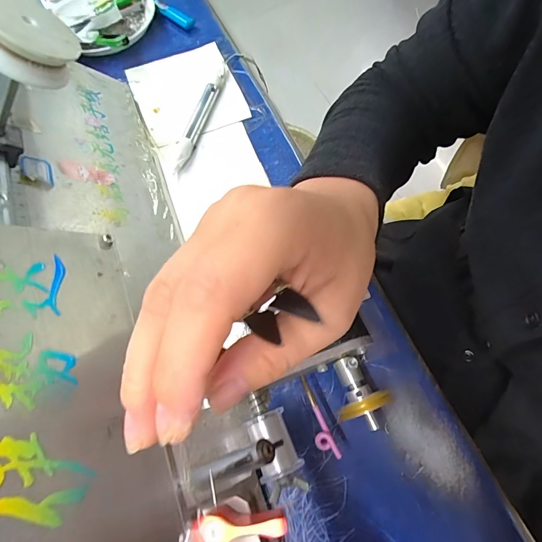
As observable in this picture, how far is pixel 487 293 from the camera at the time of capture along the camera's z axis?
259 mm

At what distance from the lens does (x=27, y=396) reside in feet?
0.471

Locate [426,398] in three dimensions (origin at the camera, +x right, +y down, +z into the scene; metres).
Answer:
(0.114, 0.094, 0.259)

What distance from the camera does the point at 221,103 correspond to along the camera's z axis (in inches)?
15.33

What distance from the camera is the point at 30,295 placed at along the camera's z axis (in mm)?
166

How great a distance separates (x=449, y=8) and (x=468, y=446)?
0.301 metres

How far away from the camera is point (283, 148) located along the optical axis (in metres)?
0.361

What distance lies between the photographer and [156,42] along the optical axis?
1.448 ft

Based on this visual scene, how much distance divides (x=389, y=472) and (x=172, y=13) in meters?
0.545

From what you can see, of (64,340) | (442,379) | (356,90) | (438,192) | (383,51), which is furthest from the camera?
(383,51)

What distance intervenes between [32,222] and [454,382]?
0.393 metres

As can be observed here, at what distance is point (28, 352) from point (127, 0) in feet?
1.610

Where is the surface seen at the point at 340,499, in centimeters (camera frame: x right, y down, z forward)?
(4.6, 15.3, 23.7)

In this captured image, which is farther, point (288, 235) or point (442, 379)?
point (442, 379)

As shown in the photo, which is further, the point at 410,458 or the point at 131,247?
the point at 131,247

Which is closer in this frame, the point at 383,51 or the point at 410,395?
the point at 410,395

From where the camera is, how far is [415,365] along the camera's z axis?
0.270 meters

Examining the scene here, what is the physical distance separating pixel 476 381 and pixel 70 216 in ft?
1.273

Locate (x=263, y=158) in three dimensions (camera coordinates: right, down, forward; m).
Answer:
(-0.007, -0.114, 0.359)

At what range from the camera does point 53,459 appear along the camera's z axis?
13.8cm

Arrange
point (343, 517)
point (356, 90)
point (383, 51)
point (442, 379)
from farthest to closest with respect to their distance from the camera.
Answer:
point (383, 51)
point (442, 379)
point (356, 90)
point (343, 517)

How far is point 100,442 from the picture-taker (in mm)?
152
